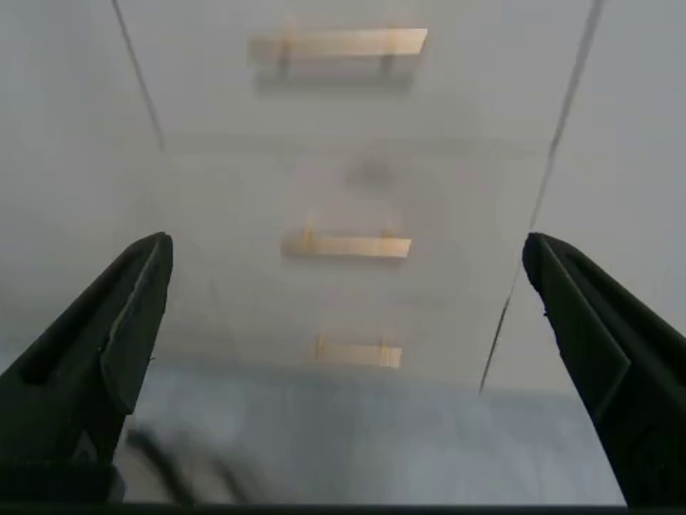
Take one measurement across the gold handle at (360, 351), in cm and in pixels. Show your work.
Real size ≈ 13.7 cm
Edges: (315, 347), (400, 355)
Apparent size = √((400 − 315)² + (355 − 347)²) = 85 px
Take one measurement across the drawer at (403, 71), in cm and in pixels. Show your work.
Real size ≈ 37.9 cm
Edges: (142, 71), (569, 71)
Apparent size = 569 − 142 = 427 px
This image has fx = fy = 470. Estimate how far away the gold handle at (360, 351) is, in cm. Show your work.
Depth = focal length × real size / apparent size = 470 × 13.7 / 85 = 75.8 cm
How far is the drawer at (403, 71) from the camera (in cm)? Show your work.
Depth = focal length × real size / apparent size = 470 × 37.9 / 427 = 41.7 cm
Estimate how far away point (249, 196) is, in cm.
54.0
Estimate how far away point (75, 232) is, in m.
0.64
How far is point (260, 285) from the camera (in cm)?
65.9
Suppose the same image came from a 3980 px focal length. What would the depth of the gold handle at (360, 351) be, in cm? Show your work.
Depth = focal length × real size / apparent size = 3980 × 13.7 / 85 = 641.5 cm
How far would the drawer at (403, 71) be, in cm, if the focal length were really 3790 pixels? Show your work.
Depth = focal length × real size / apparent size = 3790 × 37.9 / 427 = 336.4 cm
